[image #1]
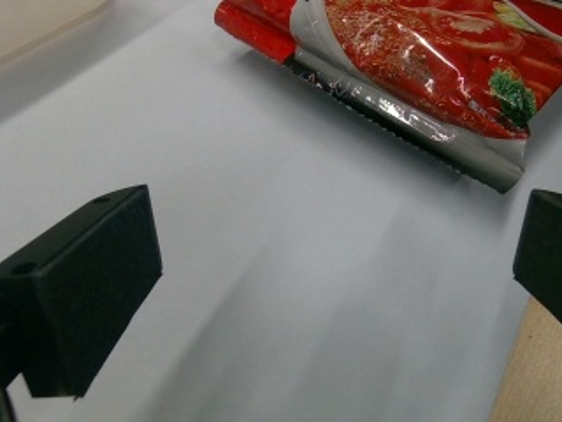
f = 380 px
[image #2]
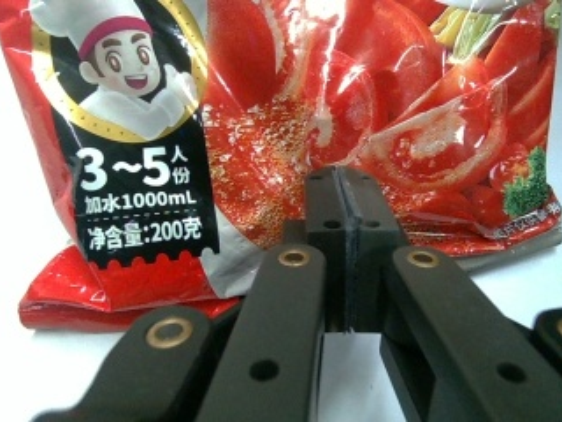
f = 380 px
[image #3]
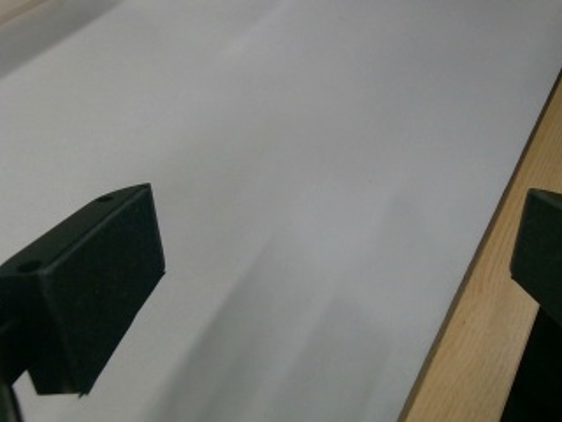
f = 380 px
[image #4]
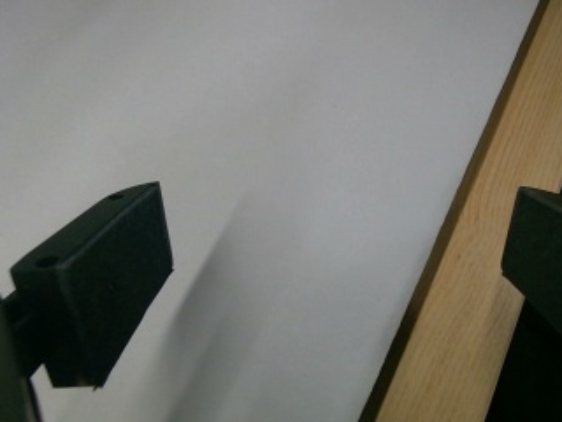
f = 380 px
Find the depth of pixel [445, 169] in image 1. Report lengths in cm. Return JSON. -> {"answer_cm": 16.1}
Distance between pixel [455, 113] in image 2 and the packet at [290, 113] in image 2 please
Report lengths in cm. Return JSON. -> {"answer_cm": 4.9}
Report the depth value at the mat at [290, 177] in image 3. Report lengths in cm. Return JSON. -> {"answer_cm": 16.1}
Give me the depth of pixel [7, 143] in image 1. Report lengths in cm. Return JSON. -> {"answer_cm": 17.5}
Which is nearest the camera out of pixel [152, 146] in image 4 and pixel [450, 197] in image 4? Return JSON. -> {"answer": "pixel [450, 197] in image 4"}
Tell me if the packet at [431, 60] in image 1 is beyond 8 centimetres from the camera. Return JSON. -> {"answer": true}
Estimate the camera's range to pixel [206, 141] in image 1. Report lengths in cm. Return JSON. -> {"answer_cm": 17.3}
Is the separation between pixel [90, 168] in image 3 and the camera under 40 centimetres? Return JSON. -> {"answer": true}
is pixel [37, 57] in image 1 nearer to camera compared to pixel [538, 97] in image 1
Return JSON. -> {"answer": false}
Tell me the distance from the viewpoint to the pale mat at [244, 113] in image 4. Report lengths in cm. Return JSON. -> {"answer_cm": 14.1}
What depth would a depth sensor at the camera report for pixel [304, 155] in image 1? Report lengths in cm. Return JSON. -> {"answer_cm": 16.7}
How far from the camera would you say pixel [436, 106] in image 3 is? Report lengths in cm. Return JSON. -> {"answer_cm": 18.0}
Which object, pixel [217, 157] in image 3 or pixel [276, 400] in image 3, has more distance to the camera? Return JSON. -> {"answer": "pixel [217, 157] in image 3"}
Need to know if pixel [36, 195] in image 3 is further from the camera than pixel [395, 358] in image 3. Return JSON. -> {"answer": true}
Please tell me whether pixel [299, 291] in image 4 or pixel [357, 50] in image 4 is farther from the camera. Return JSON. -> {"answer": "pixel [357, 50] in image 4"}
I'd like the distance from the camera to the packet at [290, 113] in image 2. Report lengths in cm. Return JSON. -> {"answer_cm": 10.6}
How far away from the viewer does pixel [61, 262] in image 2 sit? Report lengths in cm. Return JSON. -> {"answer_cm": 9.8}
